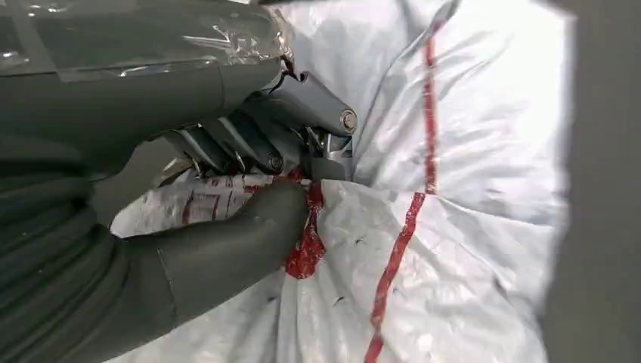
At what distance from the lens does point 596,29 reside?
0.574ft

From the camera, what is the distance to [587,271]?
133 millimetres

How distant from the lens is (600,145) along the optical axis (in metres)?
0.15

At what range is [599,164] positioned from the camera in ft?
0.49
